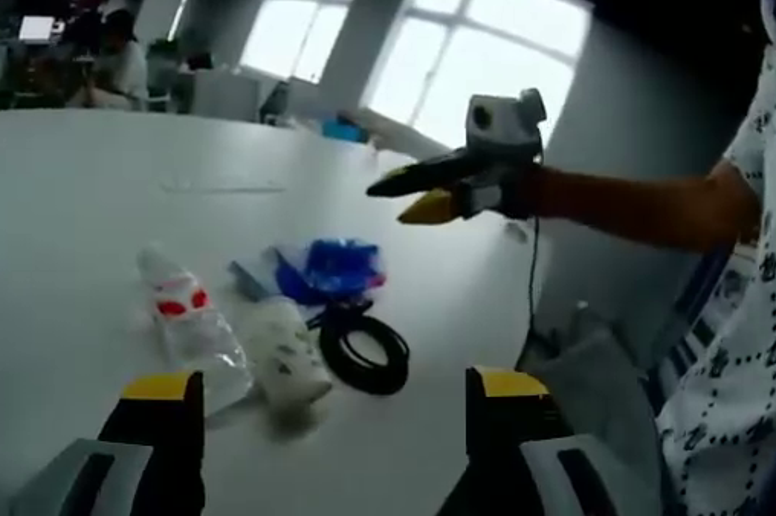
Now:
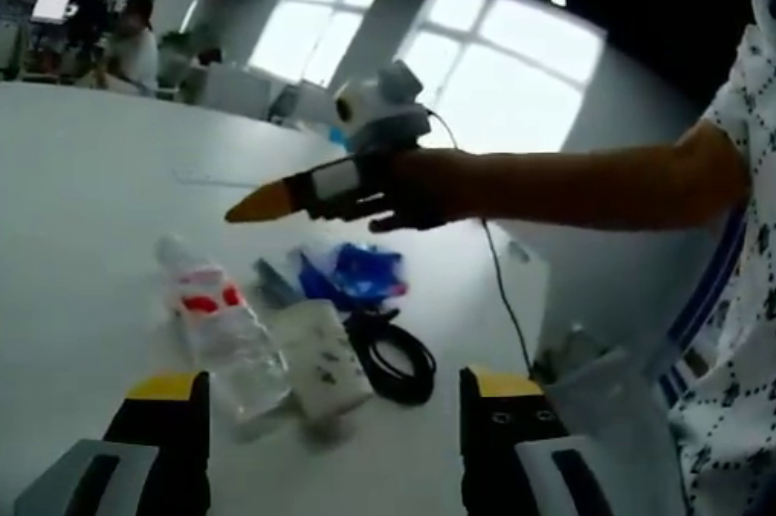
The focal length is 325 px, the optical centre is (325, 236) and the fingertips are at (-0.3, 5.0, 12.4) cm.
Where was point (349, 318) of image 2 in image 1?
[322, 312]
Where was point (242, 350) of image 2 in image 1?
[209, 347]
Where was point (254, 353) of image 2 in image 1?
[220, 349]
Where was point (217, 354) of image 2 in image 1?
[189, 352]
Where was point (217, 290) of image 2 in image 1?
[186, 295]
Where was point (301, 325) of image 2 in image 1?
[261, 322]
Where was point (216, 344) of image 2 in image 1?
[187, 343]
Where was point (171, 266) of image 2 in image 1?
[151, 274]
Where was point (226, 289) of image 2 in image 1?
[196, 294]
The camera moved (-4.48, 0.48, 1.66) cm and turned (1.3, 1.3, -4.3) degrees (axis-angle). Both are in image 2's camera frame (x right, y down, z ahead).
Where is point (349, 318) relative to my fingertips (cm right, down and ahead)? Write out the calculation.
In image 1: (322, 312)
Lens distortion: small
With the camera's turn undone = (322, 312) rotated by (-1.3, -1.3, 4.3) degrees = (309, 319)
Parallax in x = 309 - 349 = -40 px
Pixels from centre = 309 - 325 = -16 px
Depth = (focal length · move right - pixels from centre · move ahead) / parallax = (325 · (-4.48) - (-16) · 1.66) / (-40) = (-1456 - (-26.56)) / (-40) = -1429.44 / (-40) = 35.7 cm
Right of the camera ≈ 2.6 cm
Down from the camera ≈ 9.2 cm
From the fingertips = (right, down, depth) - fingertips = (2.6, 9.2, 35.7) - (-0.3, 5.0, 12.4) = (2.9, 4.2, 23.3) cm
Would the fingertips close on that exact spot? no
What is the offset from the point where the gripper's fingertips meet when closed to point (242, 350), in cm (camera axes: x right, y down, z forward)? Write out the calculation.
In image 1: (209, 347)
Lens distortion: too large to triangulate
Estimated depth ≈ 21.5 cm
Right of the camera ≈ -5.9 cm
Down from the camera ≈ 8.0 cm
From the fingertips = (right, down, depth) - fingertips = (-5.9, 8.0, 21.5) - (-0.3, 5.0, 12.4) = (-5.6, 3.0, 9.1) cm
Would the fingertips close on that exact spot? no
